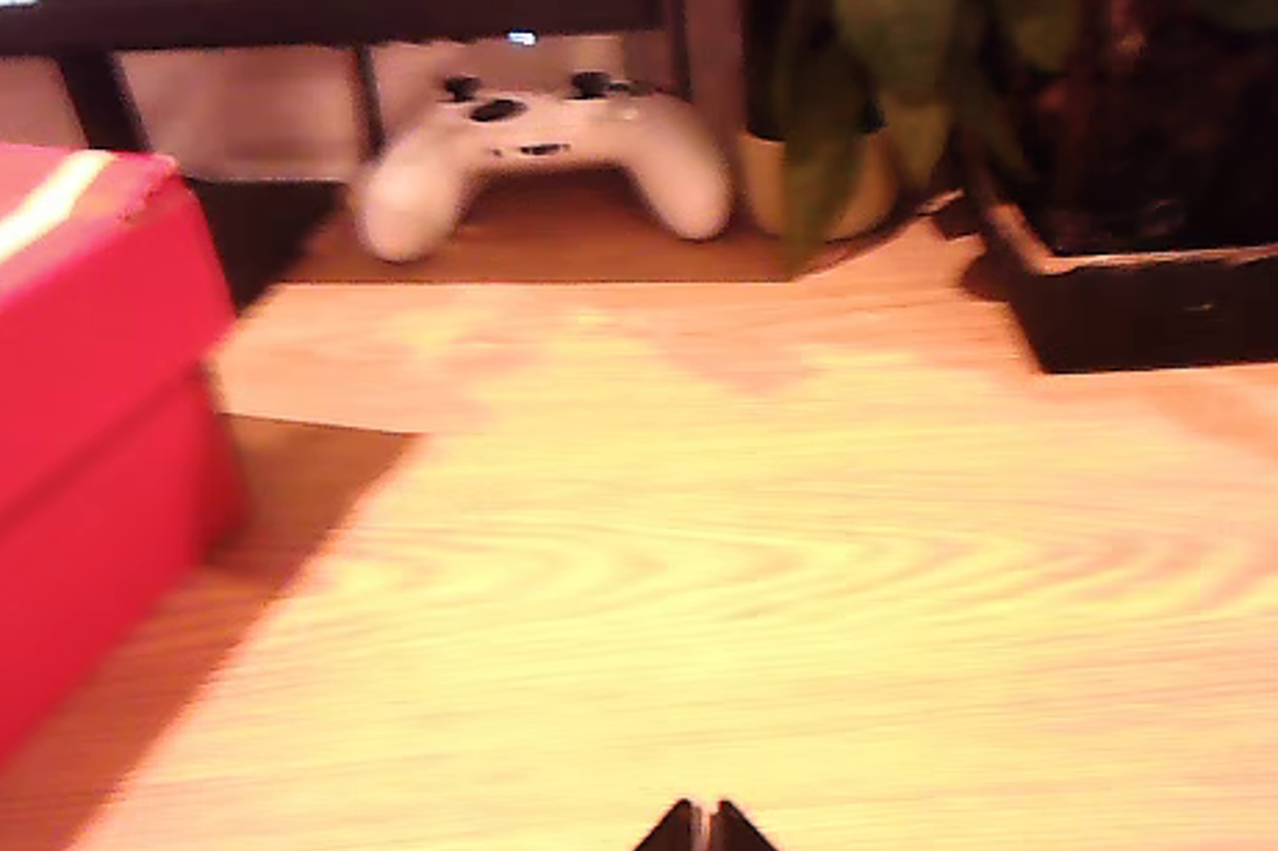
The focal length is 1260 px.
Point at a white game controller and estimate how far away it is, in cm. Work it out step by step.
Position in the image: (419, 189)
Edge pixels: (359, 175), (716, 149)
Size in the image = √((716 - 359)² + (175 - 149)²) = 358 px
True size ≈ 15.4 cm
Distance = focal length × true size / size in the image = 1260 × 15.4 / 358 = 54.2 cm
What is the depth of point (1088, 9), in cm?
43.0
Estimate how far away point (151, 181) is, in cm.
32.7
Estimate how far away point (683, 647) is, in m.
0.336
